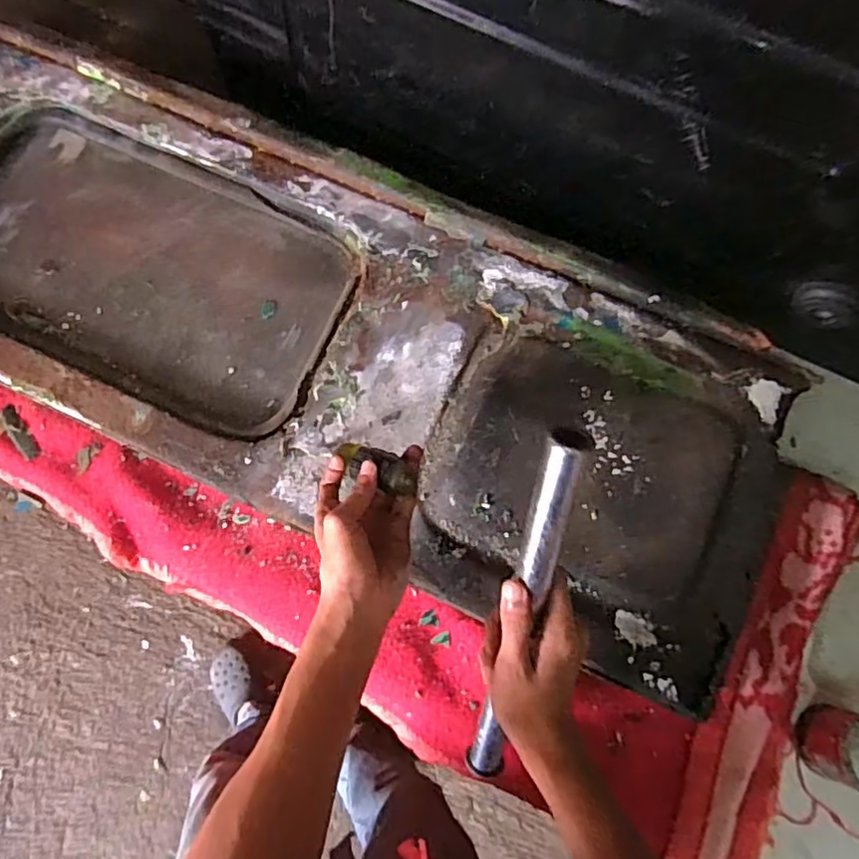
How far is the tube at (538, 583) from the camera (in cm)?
45.2
